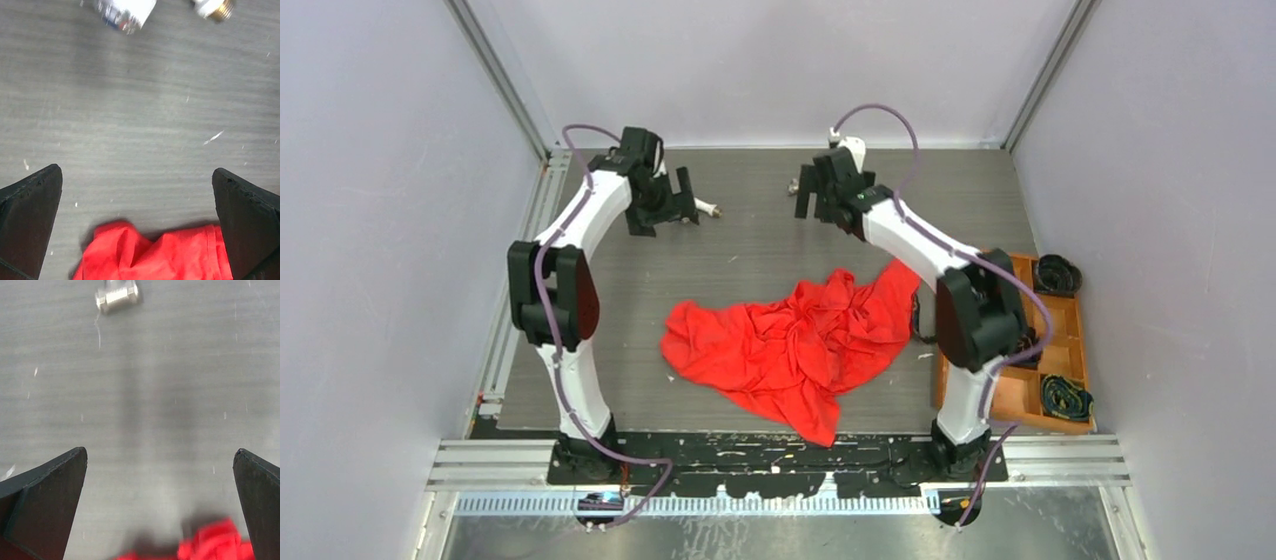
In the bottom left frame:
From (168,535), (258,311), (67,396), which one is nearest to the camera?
(258,311)

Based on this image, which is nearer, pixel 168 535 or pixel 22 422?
pixel 168 535

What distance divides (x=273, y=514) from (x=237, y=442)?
0.550 ft

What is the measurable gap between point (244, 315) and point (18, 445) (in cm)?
28.5

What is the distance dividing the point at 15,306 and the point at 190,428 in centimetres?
24.1

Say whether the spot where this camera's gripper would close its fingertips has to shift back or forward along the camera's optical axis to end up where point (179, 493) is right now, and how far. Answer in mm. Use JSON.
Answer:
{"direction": "forward", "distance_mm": 116}

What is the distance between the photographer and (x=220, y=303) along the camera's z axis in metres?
0.252

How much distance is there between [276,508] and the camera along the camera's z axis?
8.9cm

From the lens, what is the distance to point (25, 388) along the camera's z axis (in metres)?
0.299

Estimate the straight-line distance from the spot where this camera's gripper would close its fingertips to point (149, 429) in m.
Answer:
0.122

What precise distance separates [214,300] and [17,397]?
0.241 metres

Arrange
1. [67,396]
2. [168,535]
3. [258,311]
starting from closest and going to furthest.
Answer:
[258,311], [168,535], [67,396]

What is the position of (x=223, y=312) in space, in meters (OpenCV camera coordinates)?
(0.086, -0.110, 0.252)

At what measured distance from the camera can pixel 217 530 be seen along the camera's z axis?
23.4cm

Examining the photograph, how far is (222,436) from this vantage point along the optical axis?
0.254 m

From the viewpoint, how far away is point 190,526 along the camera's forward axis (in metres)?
0.263

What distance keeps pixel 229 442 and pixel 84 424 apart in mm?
158

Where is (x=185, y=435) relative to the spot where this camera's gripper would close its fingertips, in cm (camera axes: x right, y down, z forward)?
(3.7, -0.4, 11.4)

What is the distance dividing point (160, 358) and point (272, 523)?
205 mm

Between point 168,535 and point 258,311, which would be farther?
point 168,535

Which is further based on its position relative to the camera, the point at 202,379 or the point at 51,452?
the point at 51,452

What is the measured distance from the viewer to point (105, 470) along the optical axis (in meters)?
0.281

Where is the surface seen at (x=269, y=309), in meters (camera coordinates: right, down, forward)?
(0.131, -0.111, 0.242)

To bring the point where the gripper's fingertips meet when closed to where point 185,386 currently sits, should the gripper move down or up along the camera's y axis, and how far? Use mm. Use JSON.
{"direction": "up", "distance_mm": 55}

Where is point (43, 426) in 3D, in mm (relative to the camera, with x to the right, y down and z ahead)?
(-108, 7, 295)

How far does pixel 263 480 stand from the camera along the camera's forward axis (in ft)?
0.329

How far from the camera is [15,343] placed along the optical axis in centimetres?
30.1
